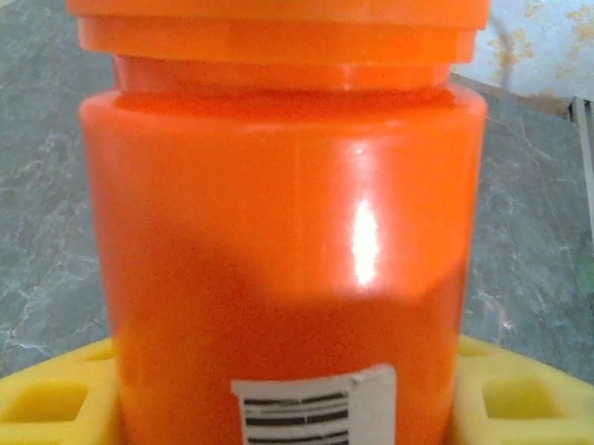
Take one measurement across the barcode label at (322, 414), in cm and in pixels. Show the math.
True span ≈ 1.8 cm
Endpoints: (240, 414), (395, 414)
Span in the image = 395 − 240 = 155 px
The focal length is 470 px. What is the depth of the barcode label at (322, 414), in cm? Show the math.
Distance = focal length × true span / span in the image = 470 × 1.8 / 155 = 5.5 cm
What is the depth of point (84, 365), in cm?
7.1
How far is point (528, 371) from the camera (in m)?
0.07
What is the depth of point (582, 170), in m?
0.51
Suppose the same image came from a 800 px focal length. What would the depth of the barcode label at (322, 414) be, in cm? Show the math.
Distance = focal length × true span / span in the image = 800 × 1.8 / 155 = 9.3 cm
